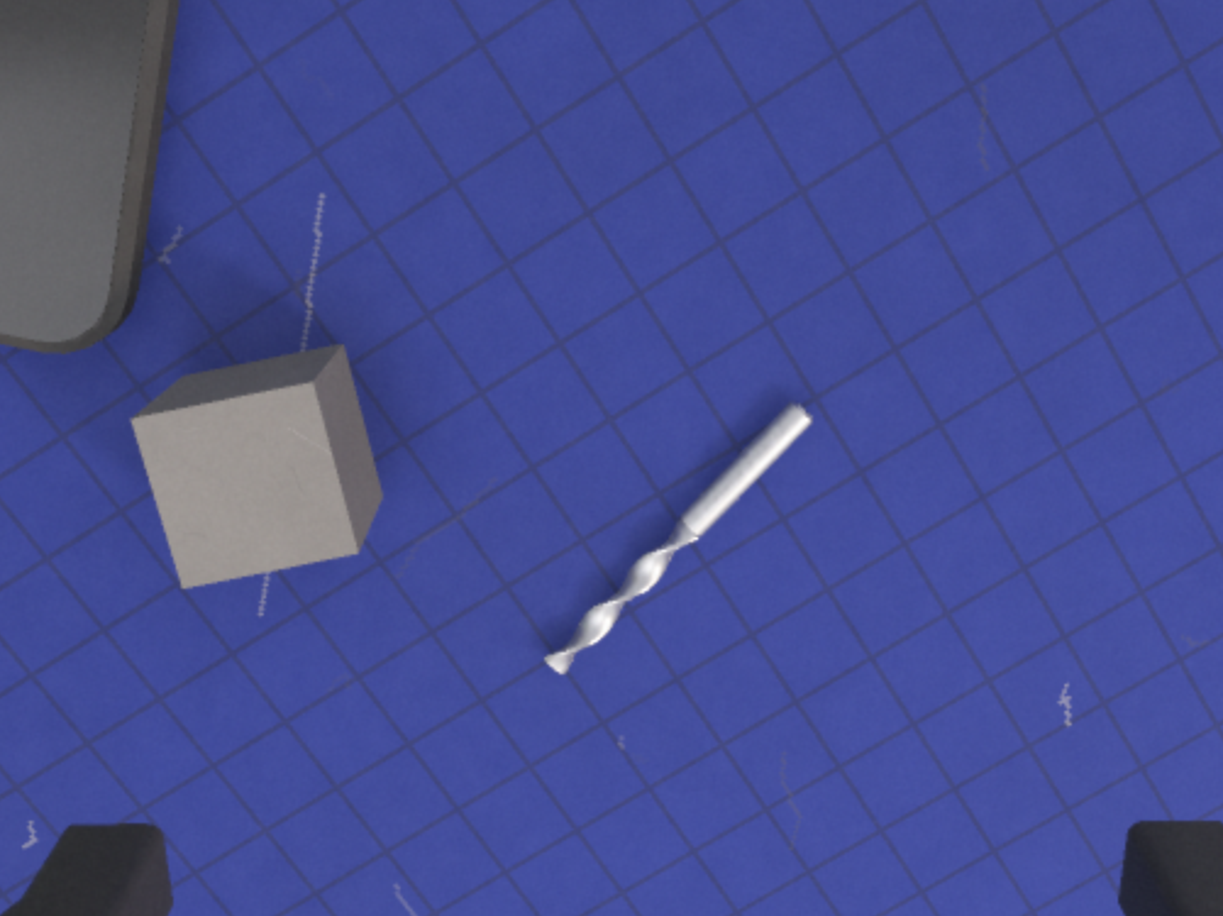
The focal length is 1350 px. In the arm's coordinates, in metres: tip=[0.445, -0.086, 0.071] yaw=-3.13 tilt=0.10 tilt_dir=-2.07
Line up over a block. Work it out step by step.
Block: pixel (259, 465)
Where the gripper would land: (612, 500)
Error right in the picture ≈ -0.046 m
Error up in the picture ≈ 0.014 m
Picture right, in the arm's axes = (cos(yaw), sin(yaw)) = (cos(-3.13), sin(-3.13)) = (-1.000, -0.012)
Picture up, in the arm's axes = (-sin(yaw), cos(yaw)) = (0.012, -1.000)
Move = error right * picture right + error up * picture up = -0.046 * (-1.000, -0.012) + 0.014 * (0.012, -1.000) = (0.046, -0.013) m
New position = tip + move = (0.445, -0.086) + (0.046, -0.013) = (0.491, -0.099) m
Distance to move = sqrt(0.046^2 + (-0.013)^2) = 0.048 m
Lined up to begin with (within 0.02 m)? 0.048 >= 0.02, so no
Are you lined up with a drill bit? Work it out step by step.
Drill bit: pixel (689, 526)
Where the gripper would land: (612, 500)
Error right in the picture ≈ 0.011 m
Error up in the picture ≈ -0.003 m
Picture right, in the arm's axes = (cos(yaw), sin(yaw)) = (cos(-3.13), sin(-3.13)) = (-1.000, -0.012)
Picture up, in the arm's axes = (-sin(yaw), cos(yaw)) = (0.012, -1.000)
Move = error right * picture right + error up * picture up = 0.011 * (-1.000, -0.012) + (-0.003) * (0.012, -1.000) = (-0.011, 0.003) m
New position = tip + move = (0.445, -0.086) + (-0.011, 0.003) = (0.434, -0.083) m
Distance to move = sqrt((-0.011)^2 + 0.003^2) = 0.011 m
Lined up (within 0.02 m)? 0.011 < 0.02, so yes
